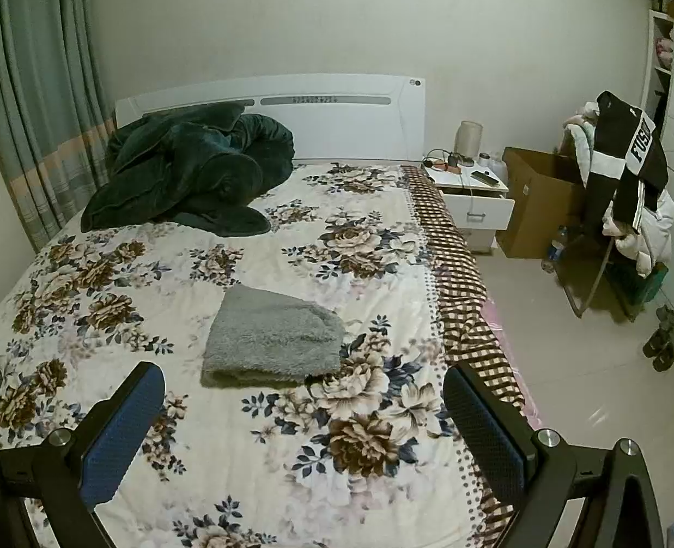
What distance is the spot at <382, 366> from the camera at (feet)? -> 2.7
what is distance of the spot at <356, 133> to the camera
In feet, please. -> 6.2
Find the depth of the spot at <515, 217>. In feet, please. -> 6.4
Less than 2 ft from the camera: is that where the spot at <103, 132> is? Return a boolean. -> false
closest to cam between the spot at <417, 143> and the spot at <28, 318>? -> spot at <28, 318>
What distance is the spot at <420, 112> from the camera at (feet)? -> 6.0
